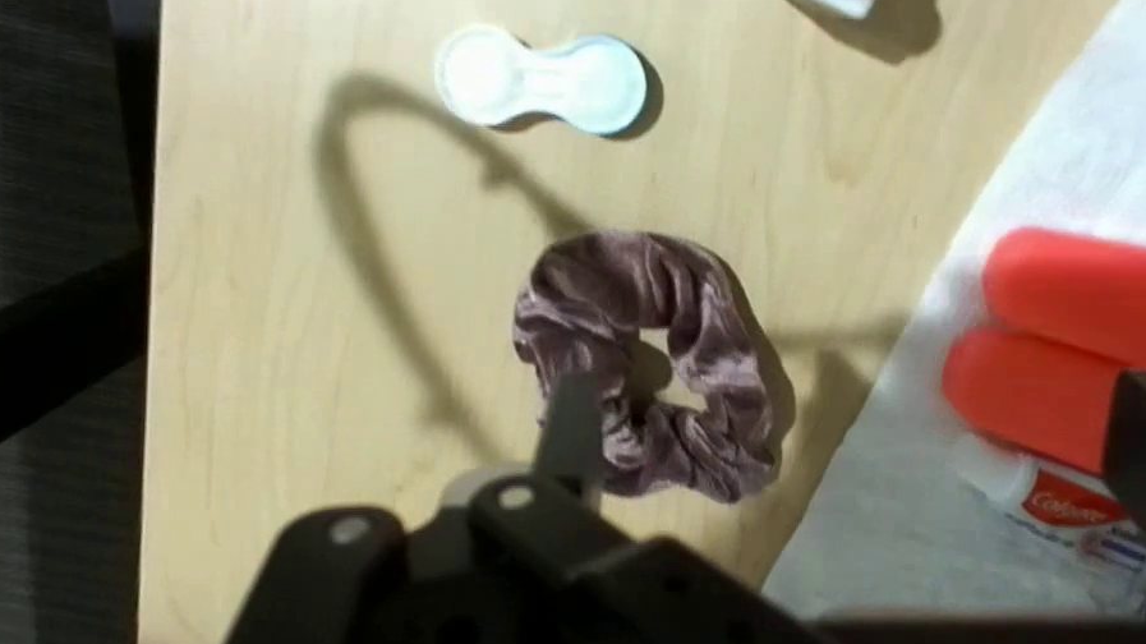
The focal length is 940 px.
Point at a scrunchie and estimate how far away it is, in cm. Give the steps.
Pixel: (620, 281)
Opposite edges: (593, 233), (687, 487)
Size in pixels = √((687 - 593)² + (487 - 233)²) = 271 px
Physical size ≈ 9.2 cm
Distance from the camera = focal length · physical size / size in pixels = 940 · 9.2 / 271 = 31.9 cm
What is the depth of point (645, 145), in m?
0.31
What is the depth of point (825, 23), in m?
0.30
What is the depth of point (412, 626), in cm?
11.0
